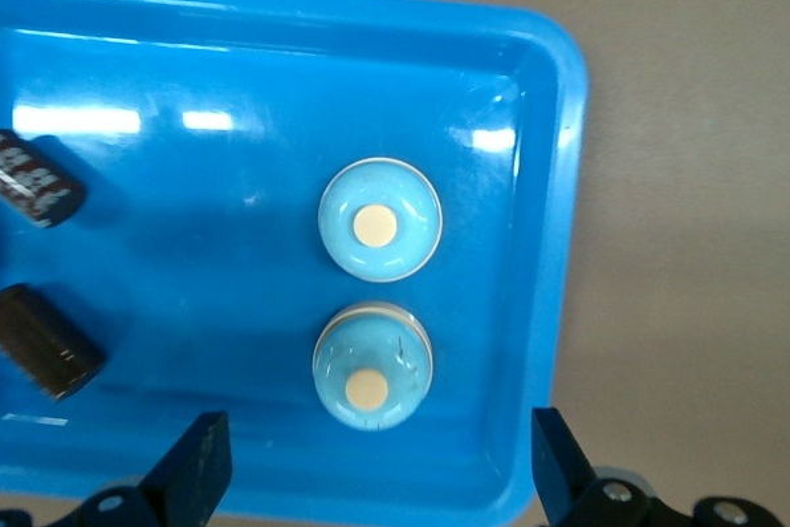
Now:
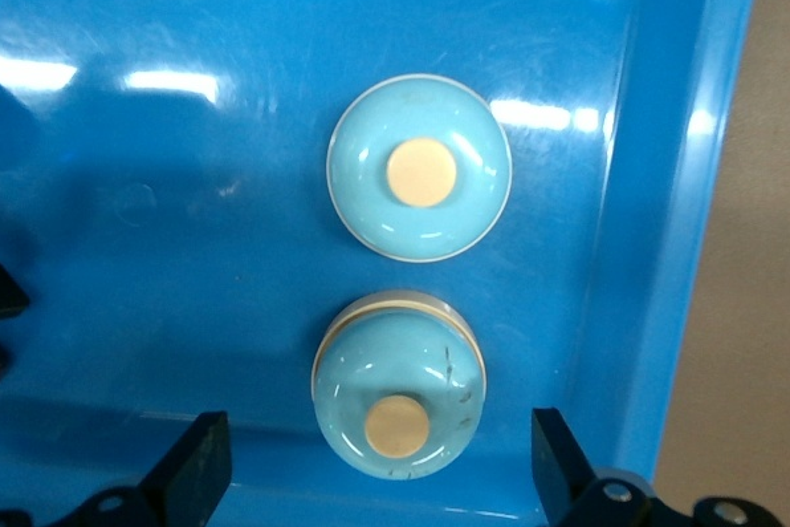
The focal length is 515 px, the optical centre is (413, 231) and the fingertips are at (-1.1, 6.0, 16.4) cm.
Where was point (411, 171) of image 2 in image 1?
[368, 225]
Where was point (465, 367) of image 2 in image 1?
[413, 350]
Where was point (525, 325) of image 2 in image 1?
[461, 323]
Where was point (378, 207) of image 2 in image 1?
[350, 247]
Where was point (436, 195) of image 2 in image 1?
[385, 239]
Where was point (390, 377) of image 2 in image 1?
[362, 358]
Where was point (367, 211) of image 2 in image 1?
[344, 250]
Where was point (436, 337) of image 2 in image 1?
[393, 331]
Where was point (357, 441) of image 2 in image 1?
[342, 400]
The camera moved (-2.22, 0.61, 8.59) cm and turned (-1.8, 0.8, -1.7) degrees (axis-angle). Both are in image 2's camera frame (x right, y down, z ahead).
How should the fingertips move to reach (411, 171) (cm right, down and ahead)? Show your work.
Match in image 1: (368, 225)
Lens distortion: small
With the camera's turn undone = (368, 225) rotated by (1.8, -0.8, 1.7) degrees = (361, 207)
Shift in x = 361 - 411 = -50 px
Pixels from centre = 361 - 413 = -52 px
Depth = (focal length * move right - pixels from centre * move ahead) / shift = (515 * (-2.22) - (-52) * 8.59) / (-50) = (-1143.3 - (-446.68)) / (-50) = -696.62 / (-50) = 13.9 cm
Right of the camera = (x - centre x) * depth / focal length = (411 - 413) * 13.9 / 515 = -0.1 cm
Down from the camera = (y - centre y) * depth / focal length = (171 - 231) * 13.9 / 515 = -1.6 cm
Offset = (right, down, depth) - fingertips = (-0.1, -1.6, 13.9) - (-1.1, 6.0, 16.4) = (1.0, -7.6, -2.5) cm
Is that point where the fingertips would close? no
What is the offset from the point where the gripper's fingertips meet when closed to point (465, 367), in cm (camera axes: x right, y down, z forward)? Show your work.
Match in image 1: (413, 350)
Lens distortion: small
With the camera's turn undone = (413, 350) rotated by (1.8, -0.8, 1.7) degrees = (403, 333)
Shift in x = 403 - 465 = -62 px
Pixels from centre = 403 - 413 = -10 px
Depth = (focal length * move right - pixels from centre * move ahead) / shift = (515 * (-2.22) - (-10) * 8.59) / (-62) = (-1143.3 - (-85.9)) / (-62) = -1057.4 / (-62) = 17.1 cm
Right of the camera = (x - centre x) * depth / focal length = (465 - 413) * 17.1 / 515 = 1.7 cm
Down from the camera = (y - centre y) * depth / focal length = (367 - 231) * 17.1 / 515 = 4.5 cm
Offset = (right, down, depth) - fingertips = (1.7, 4.5, 17.1) - (-1.1, 6.0, 16.4) = (2.8, -1.5, 0.7) cm
Is that point where the fingertips would close? maybe
